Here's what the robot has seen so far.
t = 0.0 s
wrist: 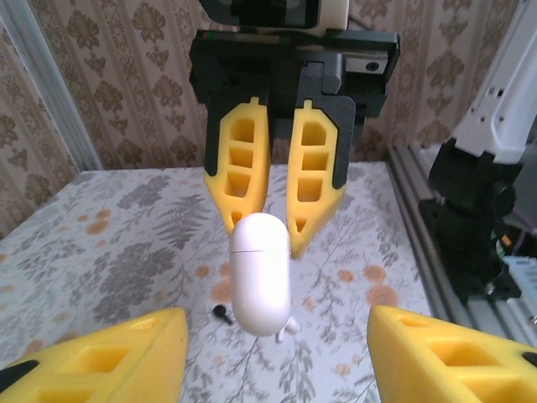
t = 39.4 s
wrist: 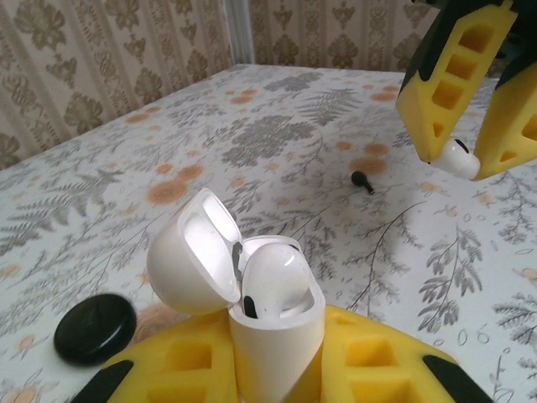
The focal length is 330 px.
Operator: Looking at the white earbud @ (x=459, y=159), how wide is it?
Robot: 0.013 meters.
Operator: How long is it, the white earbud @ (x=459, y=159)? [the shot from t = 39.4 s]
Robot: 0.020 meters.
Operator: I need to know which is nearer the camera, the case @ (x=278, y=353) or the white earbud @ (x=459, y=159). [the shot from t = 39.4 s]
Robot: The case.
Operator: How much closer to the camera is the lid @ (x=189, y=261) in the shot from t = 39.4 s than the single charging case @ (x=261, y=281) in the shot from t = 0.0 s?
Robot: 0.047 meters.
